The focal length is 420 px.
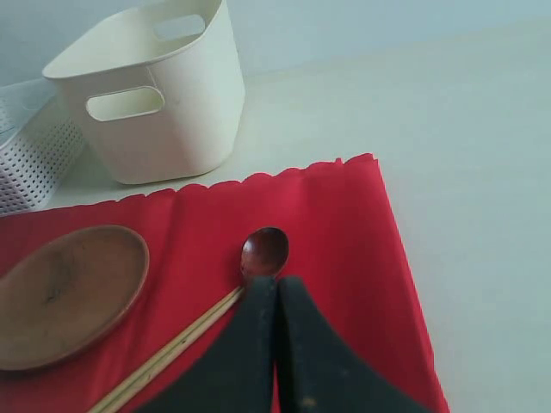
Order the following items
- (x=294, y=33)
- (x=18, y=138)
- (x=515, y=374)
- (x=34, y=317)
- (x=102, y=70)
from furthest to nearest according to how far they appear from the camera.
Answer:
(x=294, y=33), (x=18, y=138), (x=102, y=70), (x=34, y=317), (x=515, y=374)

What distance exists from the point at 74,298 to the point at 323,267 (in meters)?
0.213

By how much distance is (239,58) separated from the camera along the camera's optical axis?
0.678 meters

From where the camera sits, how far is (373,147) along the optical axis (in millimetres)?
456

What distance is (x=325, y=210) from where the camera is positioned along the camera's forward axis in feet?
1.255

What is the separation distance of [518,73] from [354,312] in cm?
39.1

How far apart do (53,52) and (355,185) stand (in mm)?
567

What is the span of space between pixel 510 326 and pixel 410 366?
7.2 centimetres

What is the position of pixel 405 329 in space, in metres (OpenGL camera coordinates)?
(0.085, -0.090, -0.275)

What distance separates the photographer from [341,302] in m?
0.304

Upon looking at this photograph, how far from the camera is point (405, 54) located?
619mm

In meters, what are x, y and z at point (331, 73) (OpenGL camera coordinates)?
(0.084, 0.171, -0.624)

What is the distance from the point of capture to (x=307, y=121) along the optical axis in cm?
52.9

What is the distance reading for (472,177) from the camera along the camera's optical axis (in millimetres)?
386

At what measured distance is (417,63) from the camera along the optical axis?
23.21 inches

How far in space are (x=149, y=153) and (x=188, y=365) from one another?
247mm

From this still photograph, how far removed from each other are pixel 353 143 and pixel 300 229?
146 millimetres

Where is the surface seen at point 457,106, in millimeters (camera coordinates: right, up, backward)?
(208, 95, -484)

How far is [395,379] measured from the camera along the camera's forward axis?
0.254m

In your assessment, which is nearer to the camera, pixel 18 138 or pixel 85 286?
pixel 85 286

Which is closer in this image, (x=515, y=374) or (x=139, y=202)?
(x=515, y=374)

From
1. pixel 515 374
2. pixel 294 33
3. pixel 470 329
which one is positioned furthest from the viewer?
pixel 294 33

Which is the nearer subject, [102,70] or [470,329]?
[470,329]
